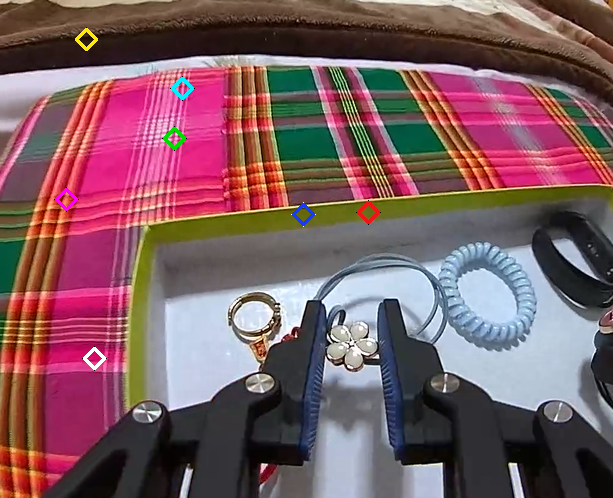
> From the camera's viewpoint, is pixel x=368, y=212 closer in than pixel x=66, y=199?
Yes
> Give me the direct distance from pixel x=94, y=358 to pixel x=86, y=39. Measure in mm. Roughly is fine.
Around 384 millimetres.
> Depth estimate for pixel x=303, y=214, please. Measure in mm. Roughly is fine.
156 millimetres, roughly.
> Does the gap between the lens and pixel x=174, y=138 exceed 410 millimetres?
No
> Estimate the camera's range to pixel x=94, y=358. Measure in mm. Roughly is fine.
Pixel x=94, y=358 sits about 140 millimetres away.
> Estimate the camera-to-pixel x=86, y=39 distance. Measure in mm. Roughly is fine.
Somewhere near 331 millimetres.
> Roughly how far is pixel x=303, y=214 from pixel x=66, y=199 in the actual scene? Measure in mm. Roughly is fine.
Estimated: 146 millimetres.
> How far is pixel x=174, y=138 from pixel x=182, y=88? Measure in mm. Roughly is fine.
Best guess: 56 millimetres.
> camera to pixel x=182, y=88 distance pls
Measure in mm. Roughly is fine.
Maybe 249 millimetres.
